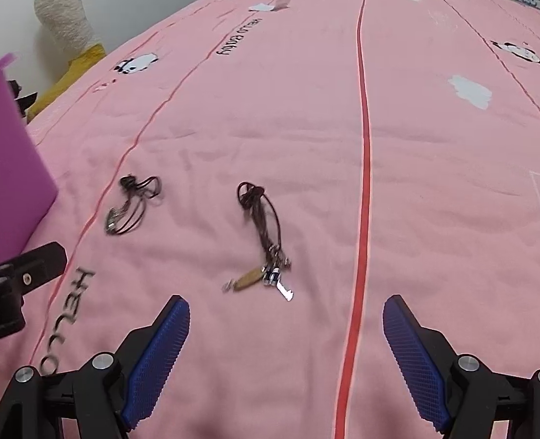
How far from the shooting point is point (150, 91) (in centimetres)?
39.4

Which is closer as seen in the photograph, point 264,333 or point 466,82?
point 264,333

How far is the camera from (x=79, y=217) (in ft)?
0.851

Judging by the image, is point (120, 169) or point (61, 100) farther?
point (61, 100)

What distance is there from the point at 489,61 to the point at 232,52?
420 mm

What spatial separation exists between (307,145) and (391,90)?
138mm

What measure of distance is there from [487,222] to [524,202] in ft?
0.171

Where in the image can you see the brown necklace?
(264, 233)

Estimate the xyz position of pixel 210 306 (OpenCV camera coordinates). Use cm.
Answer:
(-3.8, 5.5, 18.3)

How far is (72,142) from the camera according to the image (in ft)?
1.159

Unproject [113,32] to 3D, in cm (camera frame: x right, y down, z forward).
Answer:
(-118.2, -139.1, 168.5)

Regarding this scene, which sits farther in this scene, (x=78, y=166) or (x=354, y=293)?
(x=78, y=166)

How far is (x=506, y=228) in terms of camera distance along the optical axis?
0.563 feet

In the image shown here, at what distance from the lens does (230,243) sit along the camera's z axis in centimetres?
21.0

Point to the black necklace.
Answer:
(133, 204)

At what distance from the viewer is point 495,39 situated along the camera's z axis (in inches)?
15.54

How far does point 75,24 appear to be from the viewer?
1.064m

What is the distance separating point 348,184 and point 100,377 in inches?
8.01

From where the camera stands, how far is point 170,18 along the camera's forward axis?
763mm
